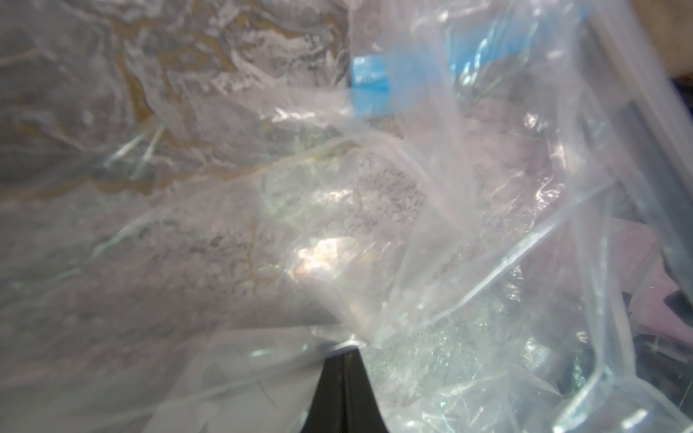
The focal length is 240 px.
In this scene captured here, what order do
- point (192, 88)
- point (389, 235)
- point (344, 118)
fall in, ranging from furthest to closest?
point (389, 235) → point (344, 118) → point (192, 88)

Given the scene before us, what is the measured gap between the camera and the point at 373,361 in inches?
4.36

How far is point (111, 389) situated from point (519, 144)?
0.176 metres

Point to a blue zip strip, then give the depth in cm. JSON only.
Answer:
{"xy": [369, 80], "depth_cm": 7.6}

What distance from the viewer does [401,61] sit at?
0.262ft

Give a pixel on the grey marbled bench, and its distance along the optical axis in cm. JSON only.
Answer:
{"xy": [225, 45], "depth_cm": 5.6}

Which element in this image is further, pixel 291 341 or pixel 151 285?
pixel 291 341

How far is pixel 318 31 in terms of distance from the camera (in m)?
0.066

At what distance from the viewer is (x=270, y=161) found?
0.068 metres

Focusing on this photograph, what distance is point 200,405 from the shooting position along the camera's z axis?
74 millimetres

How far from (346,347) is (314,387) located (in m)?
0.025

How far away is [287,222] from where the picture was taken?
7.4 cm

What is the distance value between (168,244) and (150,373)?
0.112ft

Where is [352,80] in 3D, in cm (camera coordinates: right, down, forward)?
(0.3, -3.7, 7.4)

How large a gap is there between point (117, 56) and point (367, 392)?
0.094 metres

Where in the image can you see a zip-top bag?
(449,224)

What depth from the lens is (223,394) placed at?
77mm

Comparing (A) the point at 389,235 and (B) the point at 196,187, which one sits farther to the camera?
(A) the point at 389,235

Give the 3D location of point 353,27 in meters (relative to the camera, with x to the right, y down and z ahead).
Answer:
(0.003, -0.050, 0.070)

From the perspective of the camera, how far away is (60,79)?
0.045m
